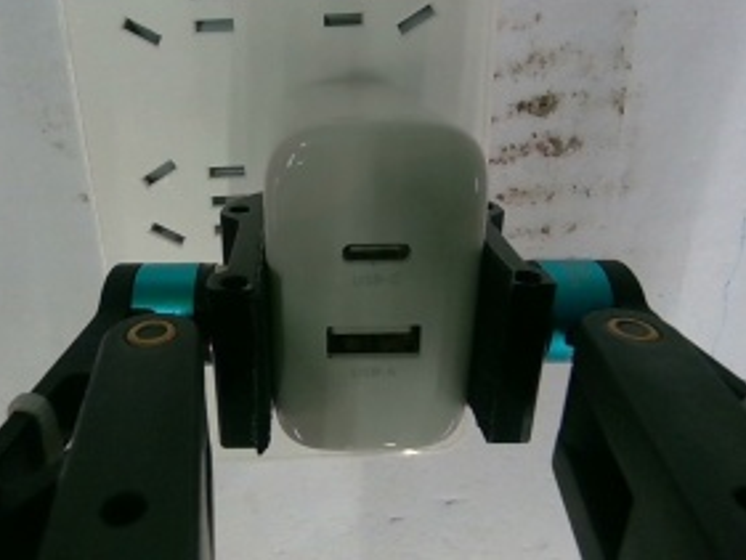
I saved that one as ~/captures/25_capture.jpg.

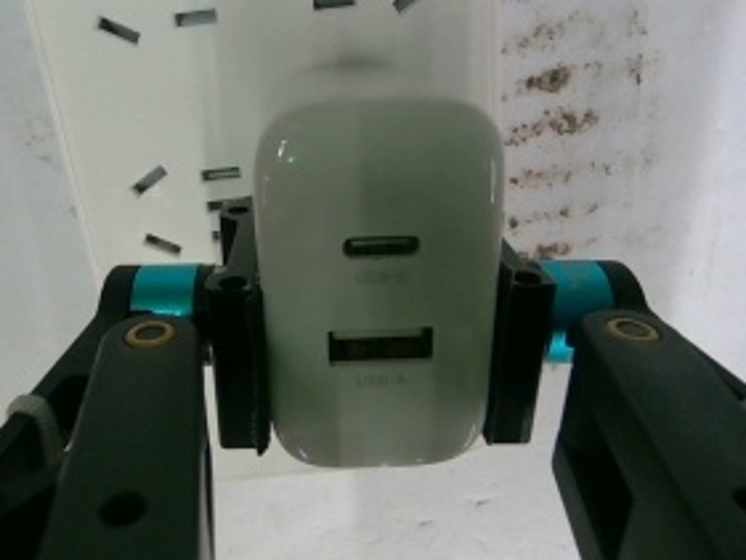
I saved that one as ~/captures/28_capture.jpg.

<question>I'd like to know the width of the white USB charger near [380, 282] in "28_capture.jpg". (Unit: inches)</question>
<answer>1.2 in</answer>
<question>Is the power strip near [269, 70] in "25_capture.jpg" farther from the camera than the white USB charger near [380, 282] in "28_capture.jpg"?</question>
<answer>yes</answer>
